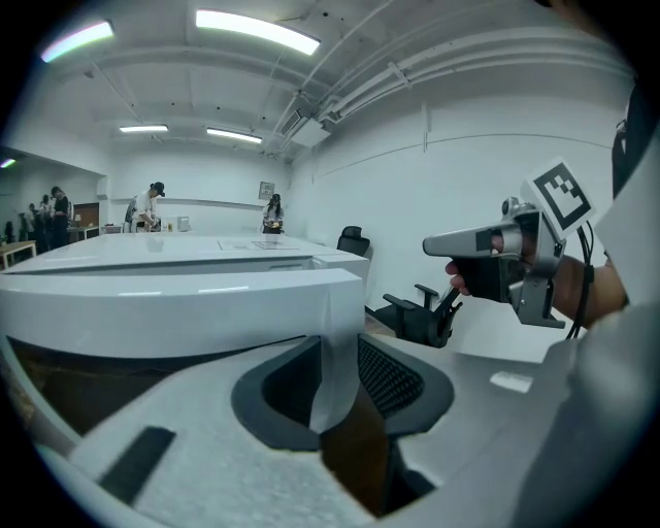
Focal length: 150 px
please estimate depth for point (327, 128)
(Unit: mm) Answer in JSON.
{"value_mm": 2266}
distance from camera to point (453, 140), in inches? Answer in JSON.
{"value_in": 41.5}
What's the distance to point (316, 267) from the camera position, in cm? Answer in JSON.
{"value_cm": 16.2}
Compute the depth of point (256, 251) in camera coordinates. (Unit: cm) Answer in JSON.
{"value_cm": 15.1}
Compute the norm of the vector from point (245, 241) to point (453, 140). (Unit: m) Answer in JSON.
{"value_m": 1.926}
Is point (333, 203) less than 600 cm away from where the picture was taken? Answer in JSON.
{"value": true}
